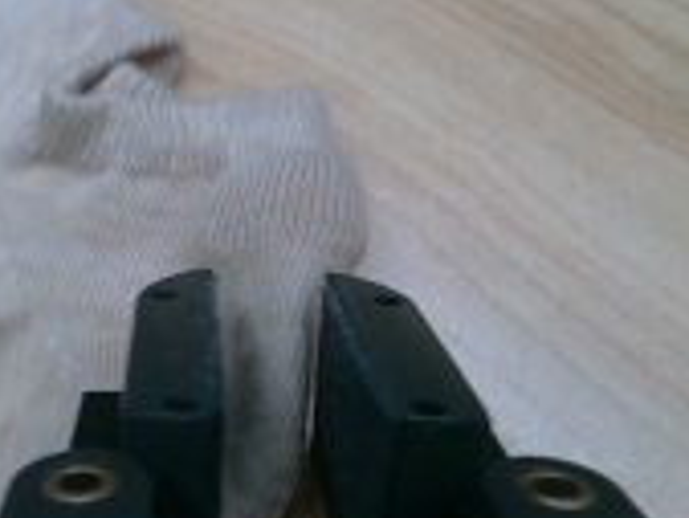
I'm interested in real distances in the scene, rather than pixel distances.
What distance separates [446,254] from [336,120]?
0.03 meters

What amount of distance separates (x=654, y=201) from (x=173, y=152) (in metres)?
0.07

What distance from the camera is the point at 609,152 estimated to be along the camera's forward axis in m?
0.14

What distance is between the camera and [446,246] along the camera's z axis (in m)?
0.13

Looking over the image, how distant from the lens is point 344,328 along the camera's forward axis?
0.290 feet

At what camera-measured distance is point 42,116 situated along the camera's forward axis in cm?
11.9

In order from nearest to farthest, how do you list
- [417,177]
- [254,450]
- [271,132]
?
[254,450], [271,132], [417,177]

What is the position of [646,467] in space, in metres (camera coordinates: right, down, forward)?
(0.037, 0.026, 0.116)

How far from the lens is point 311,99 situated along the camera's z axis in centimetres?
14.3

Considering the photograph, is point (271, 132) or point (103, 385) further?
point (271, 132)

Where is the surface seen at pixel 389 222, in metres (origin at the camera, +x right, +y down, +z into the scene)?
(0.006, -0.005, 0.135)

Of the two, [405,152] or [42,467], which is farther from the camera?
[405,152]

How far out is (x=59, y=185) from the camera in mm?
117

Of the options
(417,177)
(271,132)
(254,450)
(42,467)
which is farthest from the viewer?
(417,177)

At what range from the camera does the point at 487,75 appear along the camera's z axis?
15.3cm

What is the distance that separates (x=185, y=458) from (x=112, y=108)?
6.6 centimetres

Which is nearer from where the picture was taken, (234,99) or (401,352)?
(401,352)

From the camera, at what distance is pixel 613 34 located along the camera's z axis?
159mm

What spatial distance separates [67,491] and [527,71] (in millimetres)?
113

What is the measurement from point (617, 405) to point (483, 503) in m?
0.06

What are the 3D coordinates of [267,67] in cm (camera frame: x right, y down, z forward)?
(-1.4, -3.2, 15.2)

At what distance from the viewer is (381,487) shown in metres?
0.07
